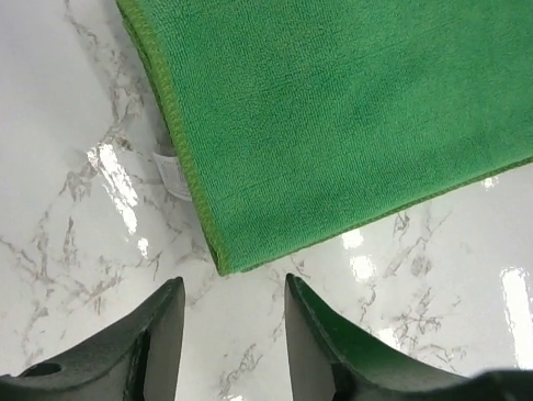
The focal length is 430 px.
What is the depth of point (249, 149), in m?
0.19
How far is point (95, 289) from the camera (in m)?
0.23
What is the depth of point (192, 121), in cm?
18.0
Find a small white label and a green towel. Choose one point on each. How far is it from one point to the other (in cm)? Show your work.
Small white label: pixel (171, 177), depth: about 21.2 cm
Green towel: pixel (330, 97), depth: about 19.3 cm
Gap in the image plane: about 8.2 cm
Depth gap = 21.2 - 19.3 = 1.9 cm
Total distance = sqrt(gap in the image plane^2 + depth gap^2) = sqrt(8.2^2 + 1.9^2) = 8.4 cm
